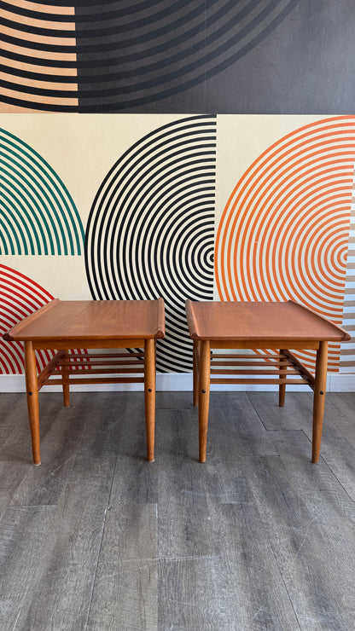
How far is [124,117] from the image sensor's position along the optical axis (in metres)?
2.51

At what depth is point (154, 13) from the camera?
2387 millimetres

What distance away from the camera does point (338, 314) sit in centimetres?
279

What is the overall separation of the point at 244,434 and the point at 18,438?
1181 millimetres

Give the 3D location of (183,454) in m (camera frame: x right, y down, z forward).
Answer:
(0.03, 0.67, 2.06)

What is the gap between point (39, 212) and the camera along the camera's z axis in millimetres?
2611

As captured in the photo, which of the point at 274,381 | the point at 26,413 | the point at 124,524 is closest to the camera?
the point at 124,524

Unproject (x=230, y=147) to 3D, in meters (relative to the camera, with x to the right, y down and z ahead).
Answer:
(0.32, -1.00, 2.56)

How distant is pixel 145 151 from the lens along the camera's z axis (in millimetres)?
2553

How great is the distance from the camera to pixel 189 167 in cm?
257

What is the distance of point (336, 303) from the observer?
2768 mm

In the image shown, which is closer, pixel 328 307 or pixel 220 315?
pixel 220 315

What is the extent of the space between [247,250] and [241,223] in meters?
0.17

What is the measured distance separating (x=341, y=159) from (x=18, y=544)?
100 inches

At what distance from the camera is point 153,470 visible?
1.93 meters

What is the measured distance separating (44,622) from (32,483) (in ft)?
2.33

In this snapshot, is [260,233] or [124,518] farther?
[260,233]

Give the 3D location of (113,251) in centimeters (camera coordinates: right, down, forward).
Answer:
(-40, -39, 267)

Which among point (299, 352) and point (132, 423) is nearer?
point (132, 423)

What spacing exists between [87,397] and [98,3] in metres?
2.28

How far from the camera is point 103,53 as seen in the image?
243cm

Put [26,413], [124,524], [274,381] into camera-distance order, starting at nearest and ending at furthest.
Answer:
[124,524] < [274,381] < [26,413]

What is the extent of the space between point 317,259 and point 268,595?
6.41 ft
